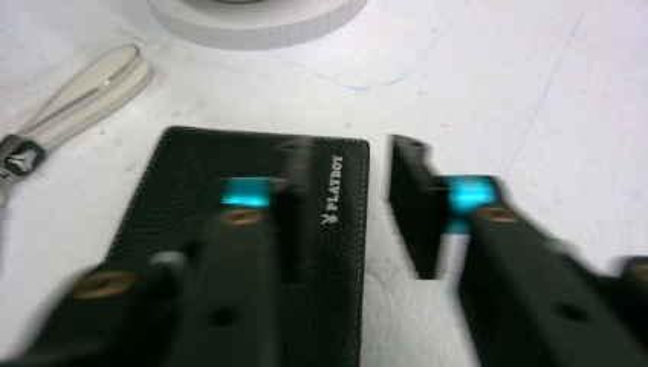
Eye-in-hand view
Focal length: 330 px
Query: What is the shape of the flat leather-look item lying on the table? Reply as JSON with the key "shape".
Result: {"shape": "rectangular"}
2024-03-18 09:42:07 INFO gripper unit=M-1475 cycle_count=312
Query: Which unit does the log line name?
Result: M-1475
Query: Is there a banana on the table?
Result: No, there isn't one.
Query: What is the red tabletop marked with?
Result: The tabletop is white, with faint blue lines.
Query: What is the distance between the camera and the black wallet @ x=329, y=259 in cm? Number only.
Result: 12.3
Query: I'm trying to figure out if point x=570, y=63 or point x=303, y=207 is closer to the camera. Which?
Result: point x=303, y=207
